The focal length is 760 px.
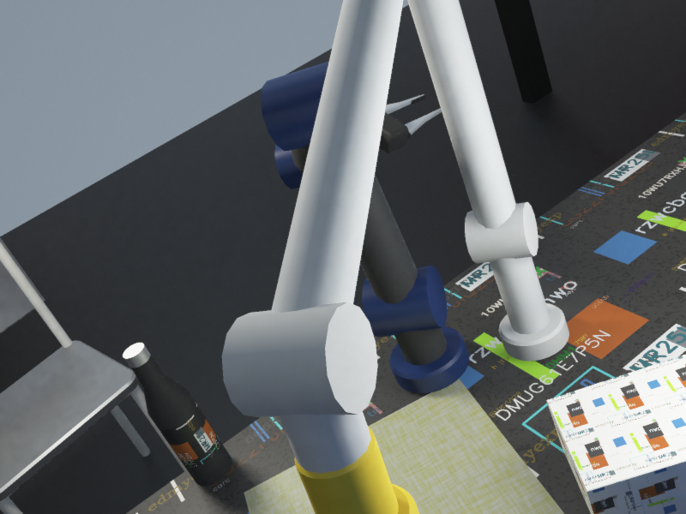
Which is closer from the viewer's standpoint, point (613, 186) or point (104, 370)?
point (613, 186)

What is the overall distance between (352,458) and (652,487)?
0.395 metres

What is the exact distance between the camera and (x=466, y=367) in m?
1.057

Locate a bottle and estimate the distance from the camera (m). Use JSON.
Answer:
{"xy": [179, 420], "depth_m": 1.006}

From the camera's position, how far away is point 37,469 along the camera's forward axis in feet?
5.720

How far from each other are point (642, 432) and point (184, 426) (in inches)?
22.52

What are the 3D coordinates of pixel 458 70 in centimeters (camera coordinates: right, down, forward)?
(12.9, -20.9, 85.0)

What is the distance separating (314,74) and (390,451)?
0.488 metres

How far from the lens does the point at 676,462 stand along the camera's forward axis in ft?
2.374

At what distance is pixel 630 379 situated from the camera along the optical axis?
0.829 metres

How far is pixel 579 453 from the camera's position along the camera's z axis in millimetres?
774

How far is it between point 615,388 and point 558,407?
0.064m

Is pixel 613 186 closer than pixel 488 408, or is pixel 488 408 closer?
pixel 488 408

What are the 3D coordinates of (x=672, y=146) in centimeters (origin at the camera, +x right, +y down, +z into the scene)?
(58.4, -19.7, 134.2)

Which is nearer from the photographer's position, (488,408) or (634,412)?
(634,412)

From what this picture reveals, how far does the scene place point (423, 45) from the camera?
0.857 meters

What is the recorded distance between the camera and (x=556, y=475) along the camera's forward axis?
2.818 ft

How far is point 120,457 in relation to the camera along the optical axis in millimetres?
2420
